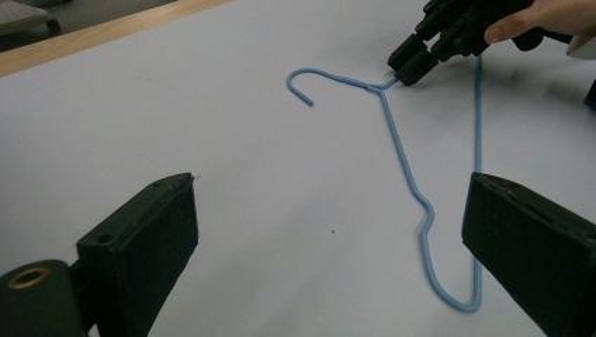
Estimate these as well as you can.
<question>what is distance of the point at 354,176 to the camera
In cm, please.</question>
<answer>From the viewpoint of this photo, the point at 354,176 is 25 cm away.</answer>
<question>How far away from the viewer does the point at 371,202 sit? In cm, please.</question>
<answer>From the lens, the point at 371,202 is about 23 cm away.</answer>
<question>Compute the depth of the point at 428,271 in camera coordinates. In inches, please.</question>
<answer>The point at 428,271 appears at a camera distance of 8 in.</answer>
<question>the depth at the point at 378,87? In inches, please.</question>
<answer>Seen from the camera, the point at 378,87 lies at a depth of 13 in.</answer>
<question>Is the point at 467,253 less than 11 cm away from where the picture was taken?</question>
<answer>no</answer>
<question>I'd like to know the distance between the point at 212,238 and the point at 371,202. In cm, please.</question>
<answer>The point at 212,238 and the point at 371,202 sit about 12 cm from each other.</answer>
